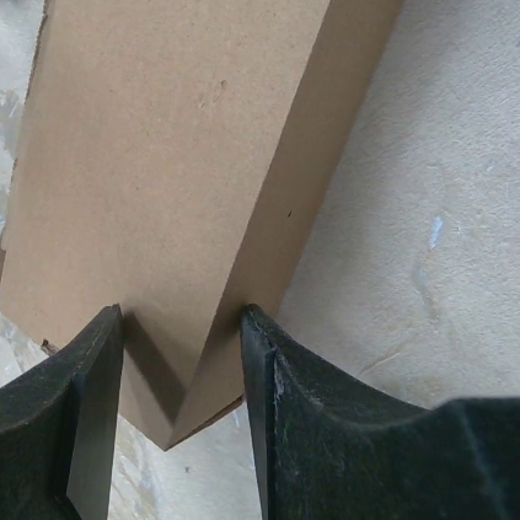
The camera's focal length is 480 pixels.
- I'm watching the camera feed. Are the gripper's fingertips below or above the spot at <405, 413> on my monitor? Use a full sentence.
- In the picture, the gripper's fingertips are above the spot at <405, 413>.
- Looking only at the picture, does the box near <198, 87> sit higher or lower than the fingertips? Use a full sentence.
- In the picture, the box near <198, 87> appears higher than the fingertips.
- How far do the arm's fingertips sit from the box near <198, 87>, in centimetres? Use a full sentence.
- The Euclidean distance from the gripper fingertips to the box near <198, 87> is 6.6 centimetres.
